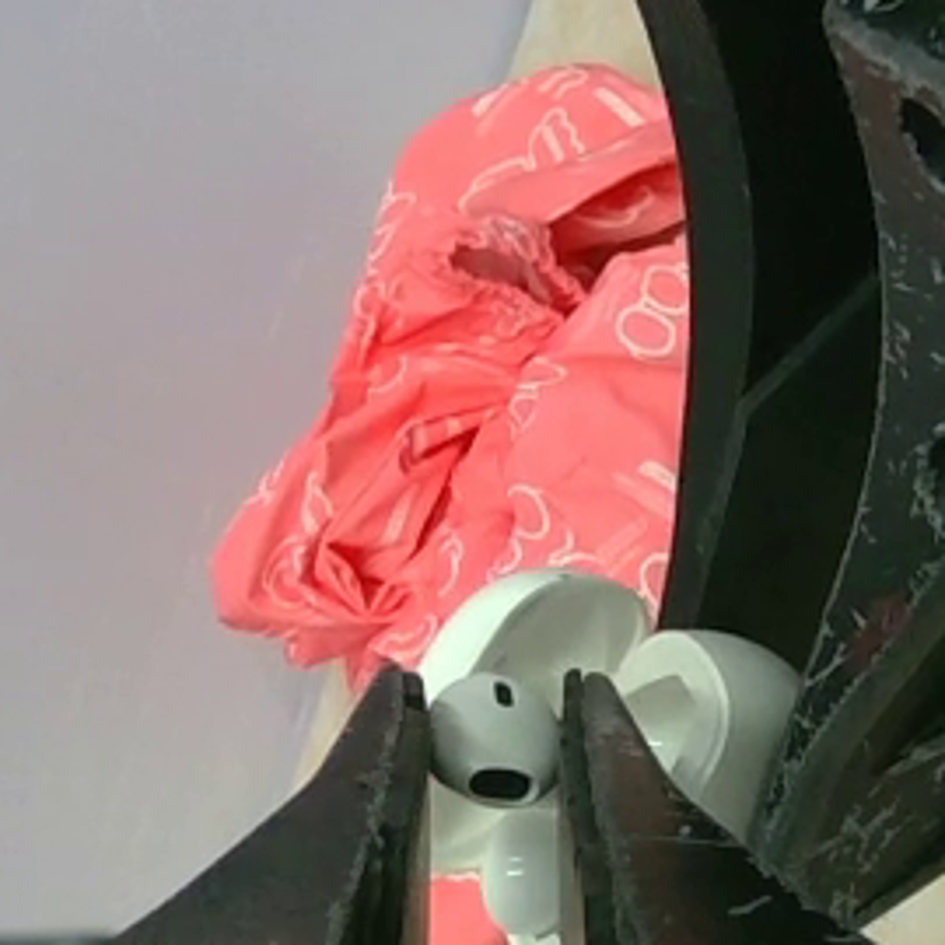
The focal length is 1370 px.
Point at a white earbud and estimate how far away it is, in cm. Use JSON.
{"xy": [491, 722], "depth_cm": 14.5}
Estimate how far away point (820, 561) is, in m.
0.167
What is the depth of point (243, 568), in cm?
57.2
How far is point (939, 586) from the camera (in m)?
0.122
